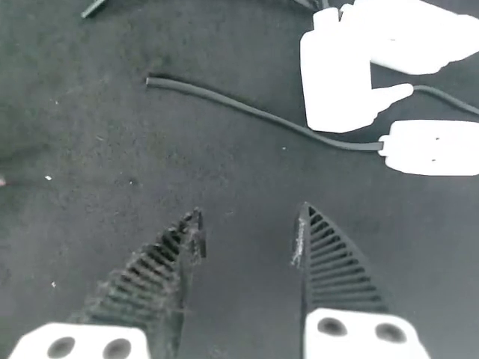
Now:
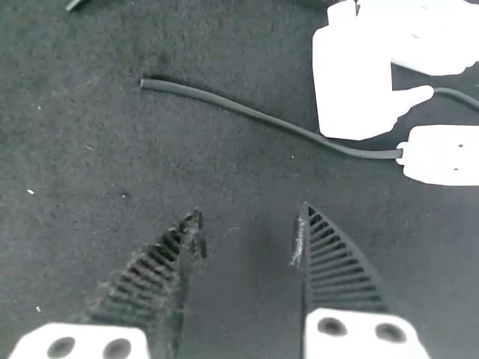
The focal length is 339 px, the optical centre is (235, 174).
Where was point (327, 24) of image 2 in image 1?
[313, 29]
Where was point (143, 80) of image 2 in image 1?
[148, 78]
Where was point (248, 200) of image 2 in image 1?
[243, 187]
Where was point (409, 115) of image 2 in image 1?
[389, 110]
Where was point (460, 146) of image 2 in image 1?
[437, 139]
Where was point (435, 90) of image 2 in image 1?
[414, 87]
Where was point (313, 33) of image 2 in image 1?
[301, 36]
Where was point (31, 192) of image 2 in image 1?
[49, 178]
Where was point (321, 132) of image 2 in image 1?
[309, 125]
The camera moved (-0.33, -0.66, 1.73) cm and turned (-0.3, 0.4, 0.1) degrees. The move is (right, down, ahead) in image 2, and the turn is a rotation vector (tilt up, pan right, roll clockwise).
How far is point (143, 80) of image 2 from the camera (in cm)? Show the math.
Same point in image 1: (148, 78)
Lens distortion: small
Without the rotation = (148, 78) rotated by (0.3, -0.4, -0.1) degrees = (145, 76)
Shift in y = 76 - 80 = -4 px, too small to triangulate
Depth by eye: about 15.0 cm
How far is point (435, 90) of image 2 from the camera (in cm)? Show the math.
Same point in image 1: (414, 87)
Lens distortion: small
Without the rotation = (414, 87) rotated by (0.3, -0.4, -0.1) degrees = (411, 85)
Shift in x = 411 - 435 = -24 px
Pixels from centre = 411 - 235 = 176 px
Depth = (focal length * move right - pixels from centre * move ahead) / shift = (339 * (-0.33) - 176 * 1.73) / (-24) = (-111.87 - 304.48) / (-24) = -416.35 / (-24) = 17.3 cm
